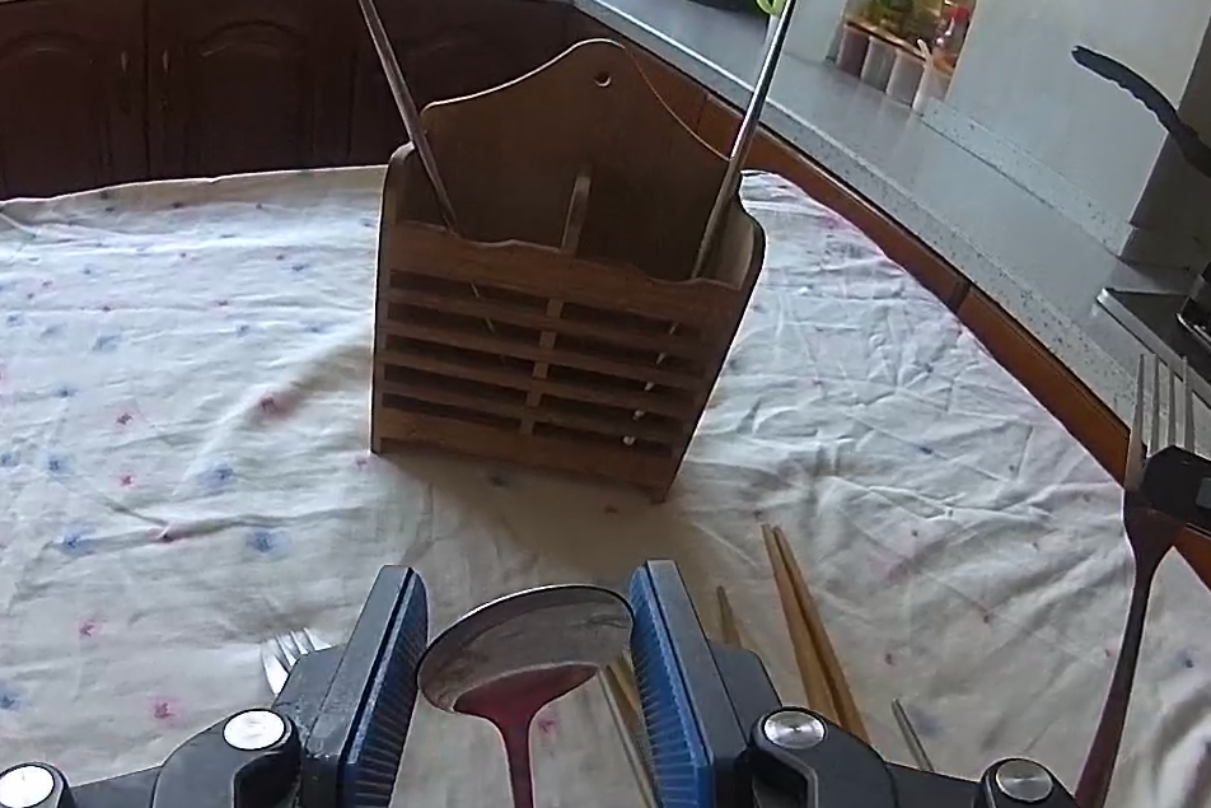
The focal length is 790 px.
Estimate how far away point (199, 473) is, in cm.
32.1
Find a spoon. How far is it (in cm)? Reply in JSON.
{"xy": [527, 649], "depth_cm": 11.7}
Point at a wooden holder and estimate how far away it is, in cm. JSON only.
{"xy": [547, 334], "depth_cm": 31.3}
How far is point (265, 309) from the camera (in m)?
0.42
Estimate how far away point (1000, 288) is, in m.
0.57
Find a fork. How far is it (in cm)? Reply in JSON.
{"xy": [1148, 535], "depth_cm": 16.7}
